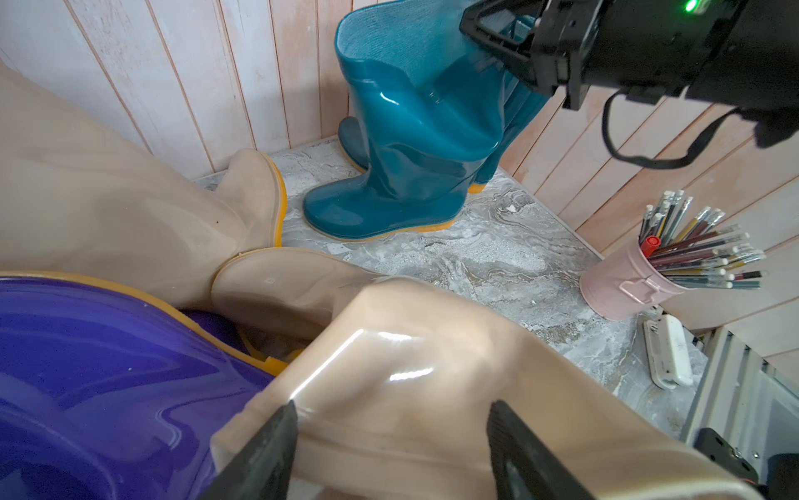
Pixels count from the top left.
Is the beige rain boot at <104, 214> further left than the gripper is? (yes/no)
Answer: yes
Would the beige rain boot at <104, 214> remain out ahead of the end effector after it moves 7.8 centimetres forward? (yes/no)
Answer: yes
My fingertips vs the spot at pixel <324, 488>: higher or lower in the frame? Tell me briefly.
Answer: In the frame, the fingertips appear higher than the spot at pixel <324, 488>.
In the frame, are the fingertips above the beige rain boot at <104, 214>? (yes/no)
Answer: No.
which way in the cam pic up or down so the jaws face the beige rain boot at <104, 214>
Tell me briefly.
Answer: Up.
